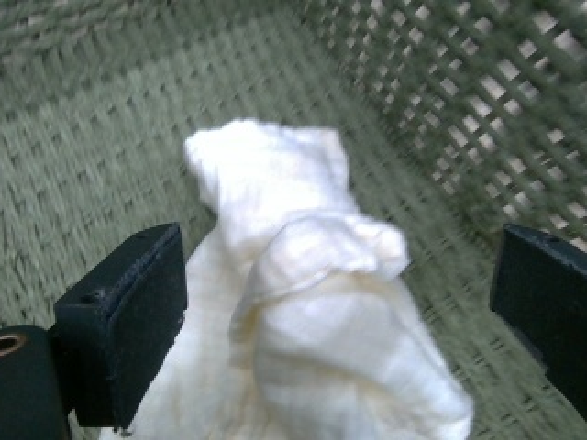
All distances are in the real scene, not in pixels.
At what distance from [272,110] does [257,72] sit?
2.8 centimetres

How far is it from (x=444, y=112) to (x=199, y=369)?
152 millimetres

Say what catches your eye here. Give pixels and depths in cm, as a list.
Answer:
- basket wall (542, 120): 12.9 cm
- cloth (310, 303): 12.5 cm

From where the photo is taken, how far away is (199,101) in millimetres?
227

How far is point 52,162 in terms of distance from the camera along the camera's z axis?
0.21 m

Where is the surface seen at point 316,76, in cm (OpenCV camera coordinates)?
(1.3, -8.3, 23.0)

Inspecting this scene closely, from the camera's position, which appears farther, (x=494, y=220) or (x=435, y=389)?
(x=494, y=220)

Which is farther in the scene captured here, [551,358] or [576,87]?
[576,87]

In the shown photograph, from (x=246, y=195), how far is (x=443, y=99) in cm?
9.3

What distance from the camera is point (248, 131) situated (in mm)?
190

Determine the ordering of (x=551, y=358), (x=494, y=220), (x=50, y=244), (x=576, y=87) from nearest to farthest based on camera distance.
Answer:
(x=551, y=358), (x=576, y=87), (x=494, y=220), (x=50, y=244)

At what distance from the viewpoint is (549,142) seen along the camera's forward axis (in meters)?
0.13

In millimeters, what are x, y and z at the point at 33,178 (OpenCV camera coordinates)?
(-136, -22, 211)

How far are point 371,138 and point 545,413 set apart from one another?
0.15 metres

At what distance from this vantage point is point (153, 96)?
0.751 ft

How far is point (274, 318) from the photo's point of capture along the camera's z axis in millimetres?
124

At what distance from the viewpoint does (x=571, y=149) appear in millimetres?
124

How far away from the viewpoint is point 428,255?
0.624 feet
